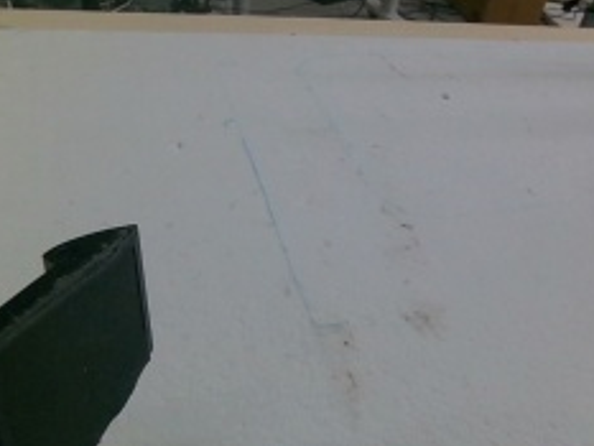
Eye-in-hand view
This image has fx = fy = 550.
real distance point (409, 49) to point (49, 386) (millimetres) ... 390
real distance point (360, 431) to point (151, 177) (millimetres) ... 150
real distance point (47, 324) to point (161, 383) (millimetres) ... 123
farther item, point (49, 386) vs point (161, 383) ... point (161, 383)
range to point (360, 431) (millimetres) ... 175
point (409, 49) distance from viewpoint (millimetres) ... 409
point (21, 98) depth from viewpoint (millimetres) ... 297
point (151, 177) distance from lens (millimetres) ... 261
